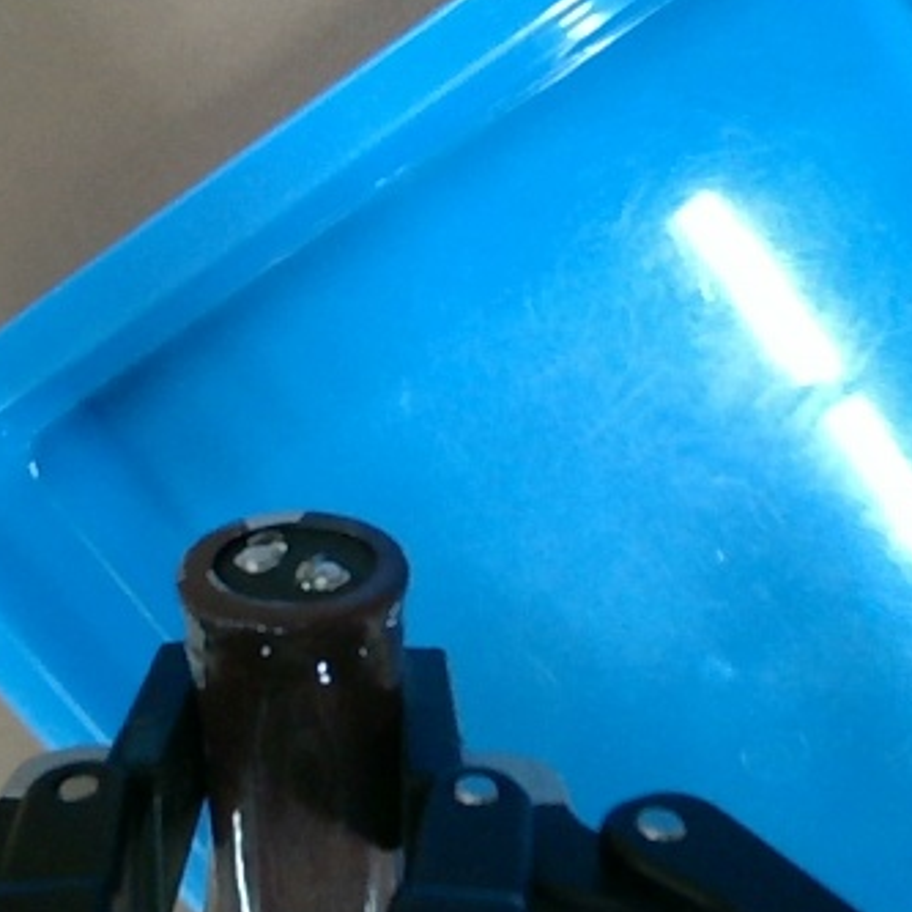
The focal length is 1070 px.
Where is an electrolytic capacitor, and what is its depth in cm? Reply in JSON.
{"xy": [294, 592], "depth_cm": 13.1}
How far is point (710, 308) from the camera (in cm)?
23.0
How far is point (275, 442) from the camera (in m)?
0.243
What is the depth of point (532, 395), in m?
0.238
